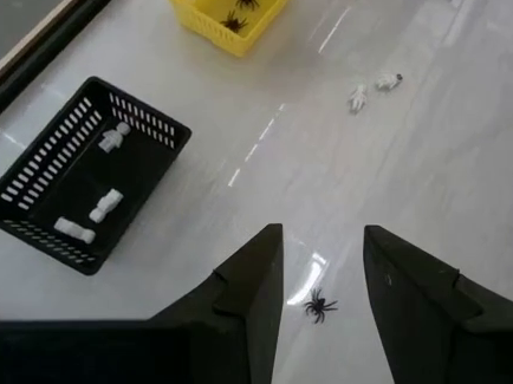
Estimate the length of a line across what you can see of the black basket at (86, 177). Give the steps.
Physical size ≈ 15.5 cm
Opposite edges: (32, 246), (134, 98)
Size in pixels = √((134 − 32)² + (246 − 98)²) = 180 px
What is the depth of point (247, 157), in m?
0.42
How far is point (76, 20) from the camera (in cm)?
42.5
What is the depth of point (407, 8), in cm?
53.2
